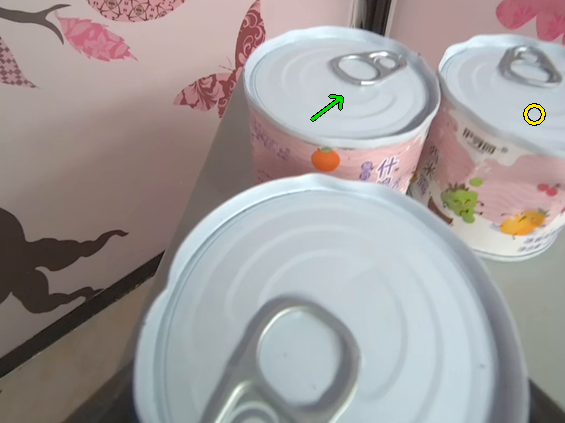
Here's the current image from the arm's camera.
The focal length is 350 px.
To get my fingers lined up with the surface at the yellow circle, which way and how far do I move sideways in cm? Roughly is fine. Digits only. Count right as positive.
+8
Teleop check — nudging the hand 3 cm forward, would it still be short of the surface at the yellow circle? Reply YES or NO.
YES
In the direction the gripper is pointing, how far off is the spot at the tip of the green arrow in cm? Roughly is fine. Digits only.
6
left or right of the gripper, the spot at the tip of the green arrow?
right
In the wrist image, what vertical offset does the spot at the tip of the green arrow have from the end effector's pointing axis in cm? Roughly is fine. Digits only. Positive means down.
-5
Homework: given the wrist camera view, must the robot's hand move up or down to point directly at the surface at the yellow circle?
up
